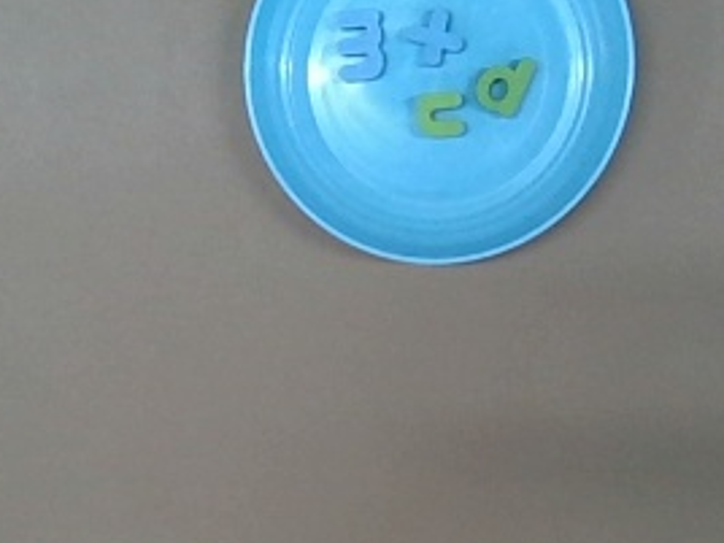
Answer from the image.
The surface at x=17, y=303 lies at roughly fifty-nine centimetres from the camera.
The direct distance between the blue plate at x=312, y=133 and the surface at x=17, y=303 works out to twenty centimetres.
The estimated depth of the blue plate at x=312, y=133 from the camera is fifty-seven centimetres.
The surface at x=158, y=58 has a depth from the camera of fifty-seven centimetres.
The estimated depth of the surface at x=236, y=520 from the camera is sixty centimetres.
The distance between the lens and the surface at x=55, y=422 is sixty centimetres.
